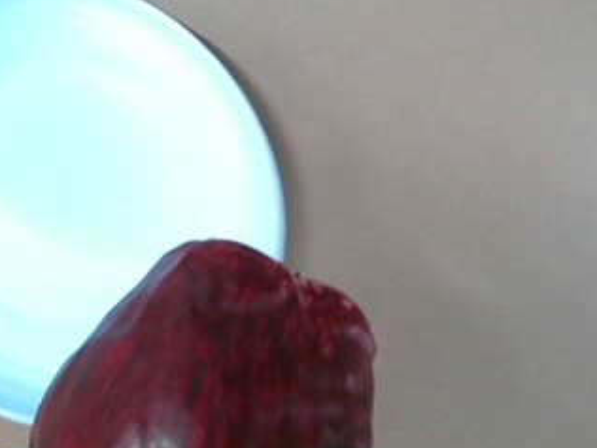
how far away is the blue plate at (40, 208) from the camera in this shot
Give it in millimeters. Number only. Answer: 323
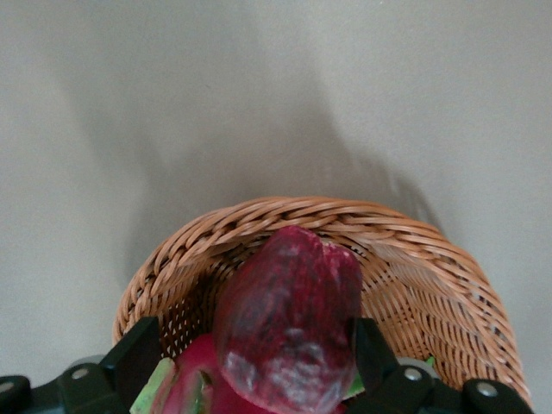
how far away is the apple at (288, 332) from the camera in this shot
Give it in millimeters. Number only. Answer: 140
